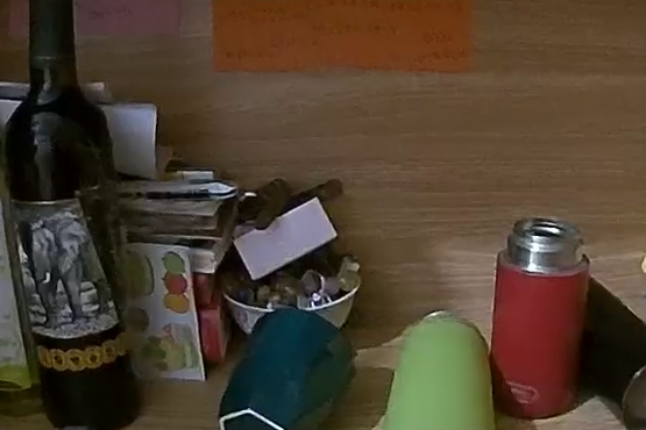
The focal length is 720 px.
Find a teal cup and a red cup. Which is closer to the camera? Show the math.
Teal cup: pixel (286, 389), depth ≈ 40.0 cm
Red cup: pixel (539, 320), depth ≈ 44.7 cm
Depths: 40.0 < 44.7
Answer: teal cup
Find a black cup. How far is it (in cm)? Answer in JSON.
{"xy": [636, 358], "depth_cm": 43.7}
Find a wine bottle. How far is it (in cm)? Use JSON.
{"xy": [65, 224], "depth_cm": 37.8}
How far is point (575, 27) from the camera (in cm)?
58.2
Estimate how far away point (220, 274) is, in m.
0.52
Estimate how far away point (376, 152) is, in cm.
59.3
